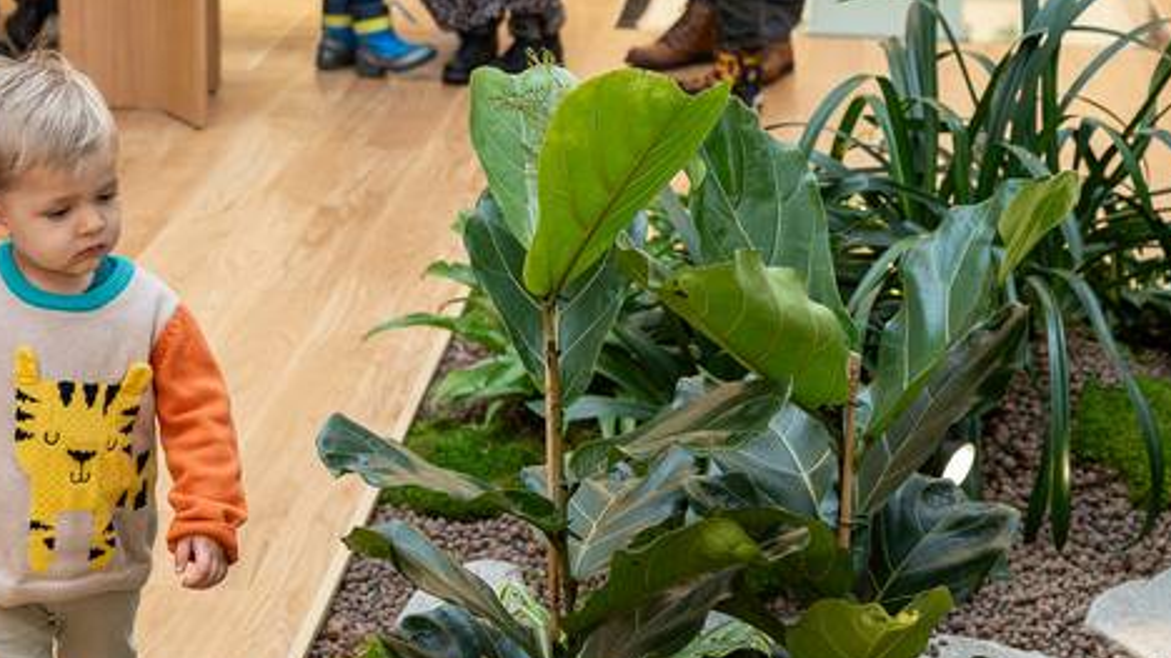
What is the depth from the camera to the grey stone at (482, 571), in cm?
308.4
